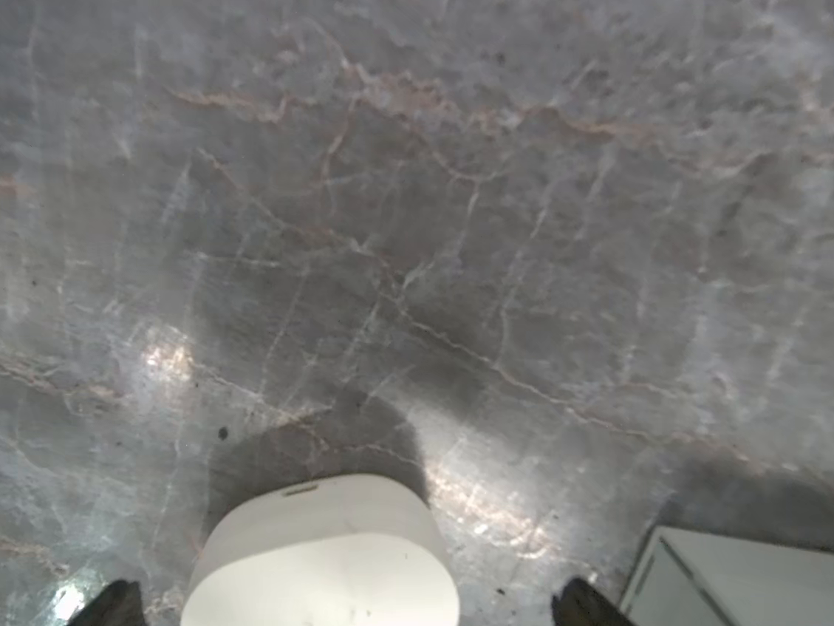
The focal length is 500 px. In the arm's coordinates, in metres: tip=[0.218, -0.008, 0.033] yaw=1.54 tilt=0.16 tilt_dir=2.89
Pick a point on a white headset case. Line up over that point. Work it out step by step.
White headset case: pixel (318, 621)
Going straight down, the gripper lands at: (343, 570)
Offset right in the image ≈ -0.006 m
Offset up in the image ≈ -0.011 m
Image right, in the arm's axes = (cos(yaw), sin(yaw)) = (cos(1.54), sin(1.54)) = (0.031, 1.000)
Image up, in the arm's axes = (-sin(yaw), cos(yaw)) = (-1.000, 0.031)
Move = offset right * image right + offset up * image up = -0.006 * (0.031, 1.000) + (-0.011) * (-1.000, 0.031) = (0.011, -0.006) m
New position = tip + move = (0.218, -0.008) + (0.011, -0.006) = (0.229, -0.014) m
Length of the move = sqrt(0.011^2 + (-0.006)^2) = 0.013 m
Lined up to begin with (within 0.02 m)? 0.013 < 0.02, so yes
